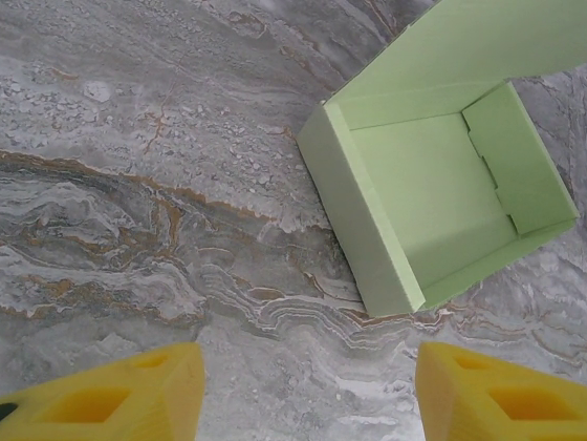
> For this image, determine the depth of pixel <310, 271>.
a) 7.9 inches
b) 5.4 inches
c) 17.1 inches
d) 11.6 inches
a
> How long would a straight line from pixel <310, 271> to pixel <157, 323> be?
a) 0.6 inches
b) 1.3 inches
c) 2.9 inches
c
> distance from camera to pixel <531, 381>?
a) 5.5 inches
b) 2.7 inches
b
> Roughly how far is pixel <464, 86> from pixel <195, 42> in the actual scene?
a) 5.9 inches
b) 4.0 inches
a
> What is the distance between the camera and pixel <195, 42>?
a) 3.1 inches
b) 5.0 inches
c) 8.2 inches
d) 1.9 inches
c
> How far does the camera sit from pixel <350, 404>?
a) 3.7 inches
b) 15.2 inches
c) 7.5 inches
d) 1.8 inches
c
